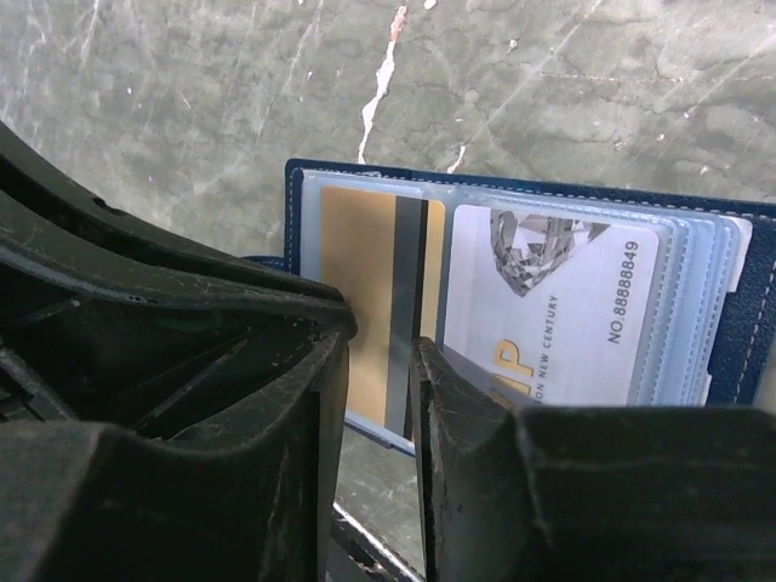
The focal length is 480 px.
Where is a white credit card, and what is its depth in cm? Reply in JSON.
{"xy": [548, 291], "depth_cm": 12.2}
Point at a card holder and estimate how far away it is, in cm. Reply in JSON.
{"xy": [747, 320], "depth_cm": 10.4}
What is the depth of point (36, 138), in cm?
30.9
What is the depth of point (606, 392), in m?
0.12
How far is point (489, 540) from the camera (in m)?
0.05
